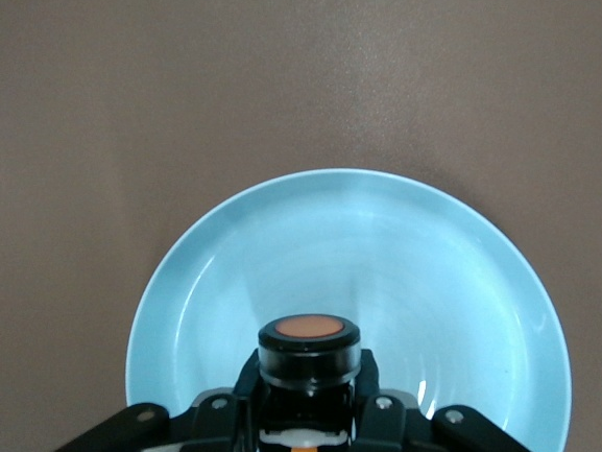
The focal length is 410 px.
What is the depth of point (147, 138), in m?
0.186
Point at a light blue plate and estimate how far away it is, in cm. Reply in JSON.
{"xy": [374, 248], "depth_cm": 17.9}
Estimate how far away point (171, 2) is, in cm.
18.0
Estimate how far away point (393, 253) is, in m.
0.178
